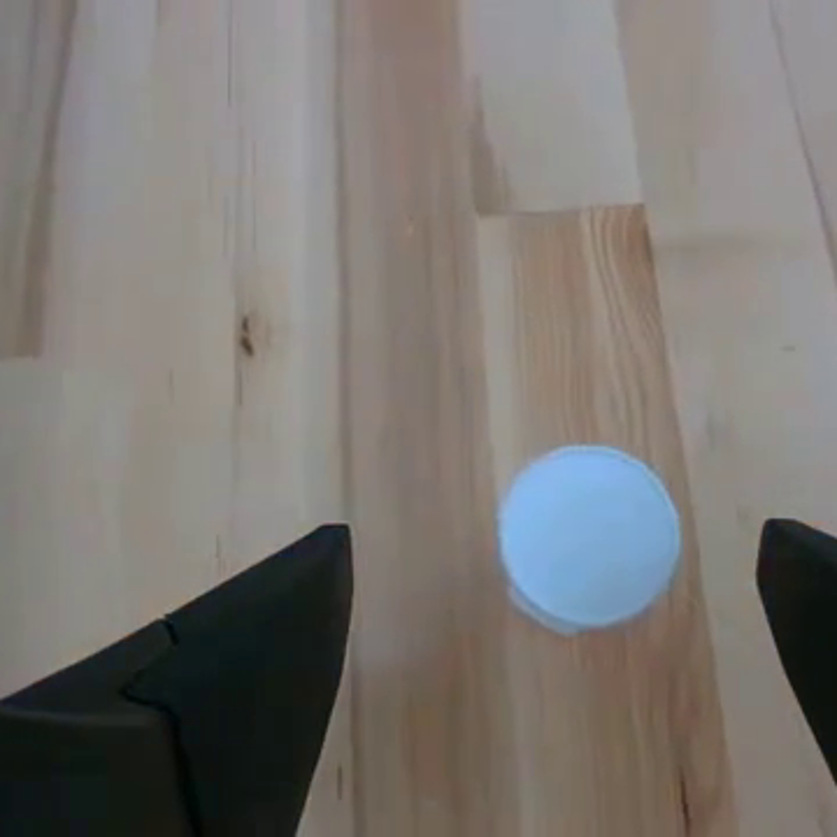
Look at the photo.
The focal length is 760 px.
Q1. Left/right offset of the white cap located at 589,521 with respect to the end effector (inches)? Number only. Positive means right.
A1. 0.2

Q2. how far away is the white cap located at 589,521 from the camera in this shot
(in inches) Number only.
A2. 4.2

